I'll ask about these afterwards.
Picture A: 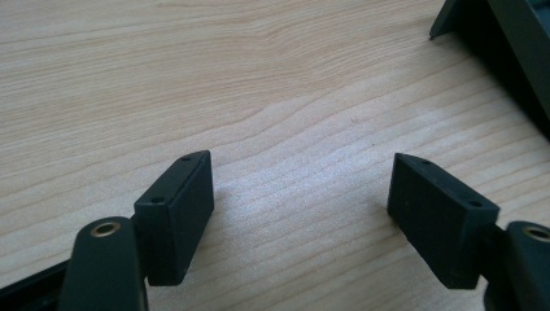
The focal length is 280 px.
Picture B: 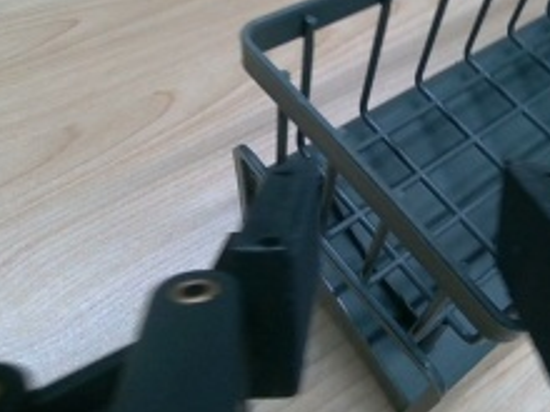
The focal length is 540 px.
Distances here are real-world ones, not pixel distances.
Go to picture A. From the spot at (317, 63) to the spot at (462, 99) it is seven centimetres.
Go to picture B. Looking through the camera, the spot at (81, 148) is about twenty-three centimetres away.
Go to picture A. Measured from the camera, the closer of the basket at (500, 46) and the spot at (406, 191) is the spot at (406, 191).
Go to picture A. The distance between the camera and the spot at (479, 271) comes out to seven centimetres.
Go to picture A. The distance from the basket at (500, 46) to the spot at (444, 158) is nine centimetres.
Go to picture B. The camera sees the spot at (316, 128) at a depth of fourteen centimetres.
